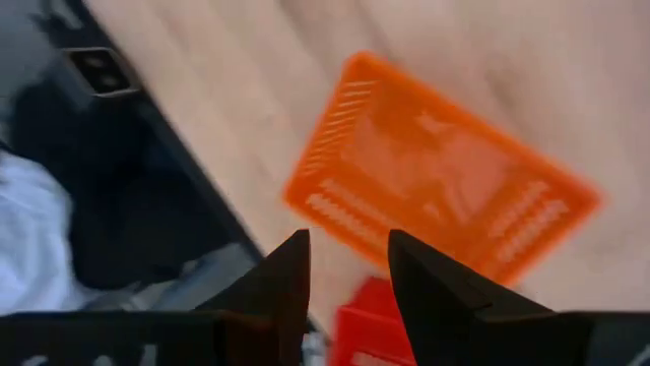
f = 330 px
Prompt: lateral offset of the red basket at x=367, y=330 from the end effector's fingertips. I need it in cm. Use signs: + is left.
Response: -2.4

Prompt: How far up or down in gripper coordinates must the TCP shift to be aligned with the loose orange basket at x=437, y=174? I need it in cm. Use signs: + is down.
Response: 2.1

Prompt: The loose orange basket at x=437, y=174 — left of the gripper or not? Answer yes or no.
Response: no

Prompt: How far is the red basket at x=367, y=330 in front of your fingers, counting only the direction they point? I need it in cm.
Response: 10.5

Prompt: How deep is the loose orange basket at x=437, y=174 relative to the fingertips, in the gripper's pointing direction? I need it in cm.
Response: 13.3

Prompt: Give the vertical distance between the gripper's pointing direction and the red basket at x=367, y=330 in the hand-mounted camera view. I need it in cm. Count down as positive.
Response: 14.1

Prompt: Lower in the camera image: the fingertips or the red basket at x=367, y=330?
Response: the red basket at x=367, y=330

